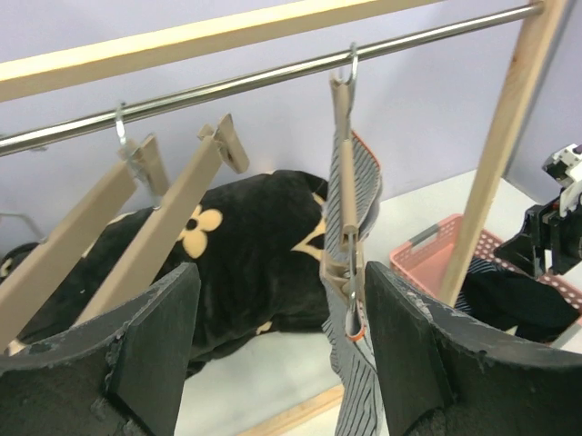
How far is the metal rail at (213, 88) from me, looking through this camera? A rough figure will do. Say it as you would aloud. nine inches
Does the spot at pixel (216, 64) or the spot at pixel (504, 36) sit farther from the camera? the spot at pixel (504, 36)
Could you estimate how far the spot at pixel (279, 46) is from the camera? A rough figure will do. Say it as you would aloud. twenty-seven inches
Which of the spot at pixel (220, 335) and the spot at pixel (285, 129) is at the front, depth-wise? the spot at pixel (220, 335)
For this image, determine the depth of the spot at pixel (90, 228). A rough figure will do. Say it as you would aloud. ten inches
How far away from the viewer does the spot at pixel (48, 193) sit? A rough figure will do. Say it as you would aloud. twenty-seven inches
